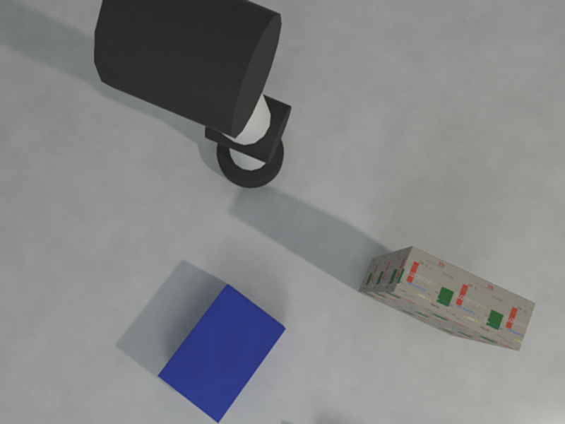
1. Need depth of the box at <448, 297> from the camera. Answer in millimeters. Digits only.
565
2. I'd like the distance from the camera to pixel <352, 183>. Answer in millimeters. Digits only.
793
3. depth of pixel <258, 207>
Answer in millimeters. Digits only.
778
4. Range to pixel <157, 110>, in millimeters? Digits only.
797
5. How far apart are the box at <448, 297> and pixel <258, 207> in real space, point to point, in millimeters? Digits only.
341
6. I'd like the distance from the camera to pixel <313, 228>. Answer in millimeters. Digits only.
777
